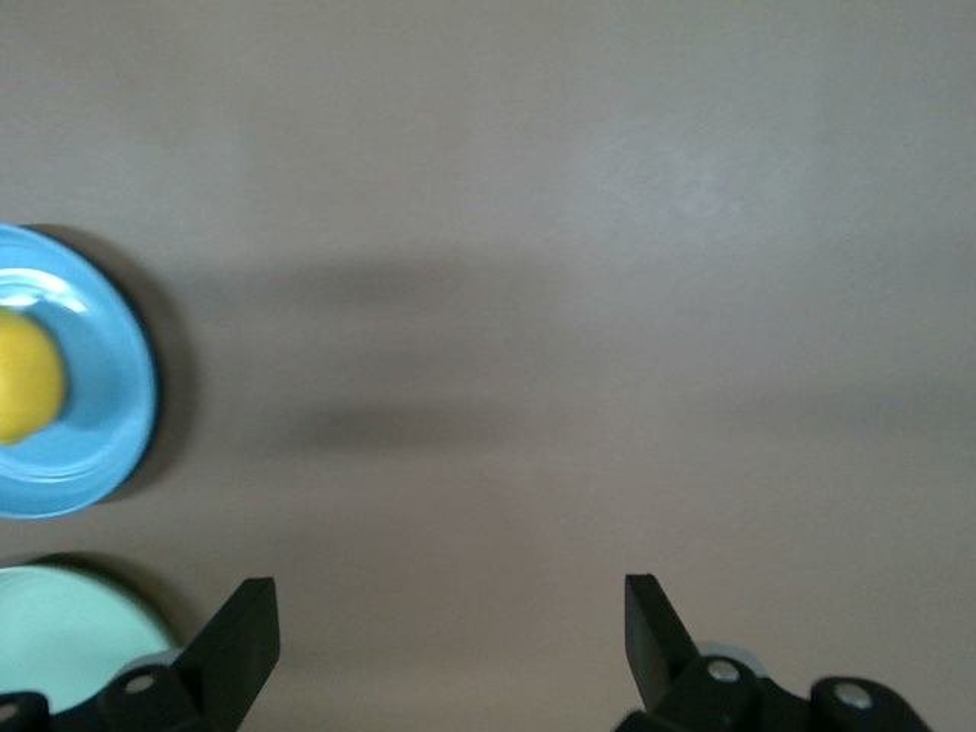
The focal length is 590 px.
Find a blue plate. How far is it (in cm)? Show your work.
Position in the image: (72, 461)
Edges: (78, 255), (78, 508)
Size in pixels = 508 - 255 = 253 px
Physical size ≈ 17.2 cm
Distance from the camera = focal length * physical size / size in pixels = 590 * 17.2 / 253 = 40.1 cm
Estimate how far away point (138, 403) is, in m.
0.393
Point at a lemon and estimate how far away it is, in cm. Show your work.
Position in the image: (32, 369)
Edges: (32, 321), (32, 432)
Size in pixels = 432 - 321 = 111 px
Physical size ≈ 7.0 cm
Distance from the camera = focal length * physical size / size in pixels = 590 * 7.0 / 111 = 37.2 cm
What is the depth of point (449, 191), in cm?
36.4
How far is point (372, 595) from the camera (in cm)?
43.4
